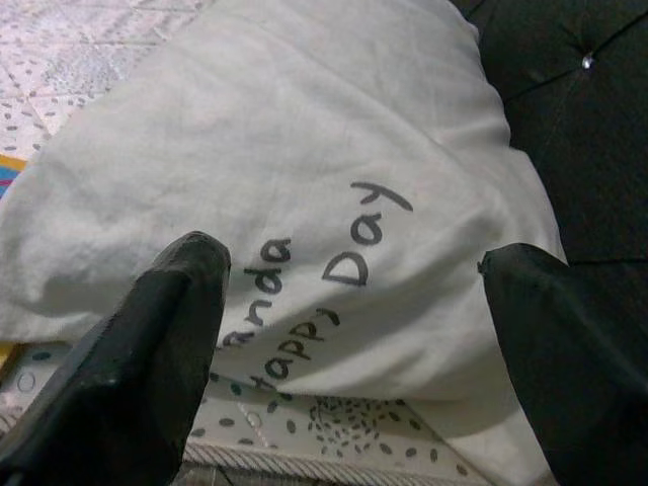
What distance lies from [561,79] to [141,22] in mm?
541

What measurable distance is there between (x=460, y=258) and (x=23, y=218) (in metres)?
0.232

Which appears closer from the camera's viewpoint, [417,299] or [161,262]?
[161,262]

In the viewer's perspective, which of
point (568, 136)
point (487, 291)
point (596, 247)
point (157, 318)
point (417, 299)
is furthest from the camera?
point (568, 136)

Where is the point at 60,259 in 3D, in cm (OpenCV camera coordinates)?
(-14.1, 1.1, 21.9)

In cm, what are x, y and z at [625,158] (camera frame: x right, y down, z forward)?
(26.0, -7.0, 35.5)

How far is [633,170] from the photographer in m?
0.345

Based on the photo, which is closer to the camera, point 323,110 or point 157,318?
point 157,318

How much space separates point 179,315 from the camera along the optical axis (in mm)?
67

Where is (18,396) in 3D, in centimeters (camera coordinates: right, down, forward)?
(-16.8, 8.6, 22.7)

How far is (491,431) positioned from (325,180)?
0.190 metres

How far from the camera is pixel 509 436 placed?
251 millimetres

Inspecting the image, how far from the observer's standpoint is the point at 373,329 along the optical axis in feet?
0.730

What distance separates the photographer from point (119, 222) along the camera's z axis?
0.215 meters

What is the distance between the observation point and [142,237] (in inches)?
8.40

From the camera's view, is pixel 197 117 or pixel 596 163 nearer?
pixel 197 117

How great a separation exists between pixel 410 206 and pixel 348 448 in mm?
166

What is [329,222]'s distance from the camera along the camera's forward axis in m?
0.210

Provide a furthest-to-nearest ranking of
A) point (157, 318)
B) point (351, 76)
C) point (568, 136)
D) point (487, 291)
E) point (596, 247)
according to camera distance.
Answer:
point (568, 136) → point (596, 247) → point (351, 76) → point (487, 291) → point (157, 318)

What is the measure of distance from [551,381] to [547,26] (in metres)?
0.544

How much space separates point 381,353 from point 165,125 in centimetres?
17.5

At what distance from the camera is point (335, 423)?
0.903 feet

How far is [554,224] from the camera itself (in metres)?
0.227
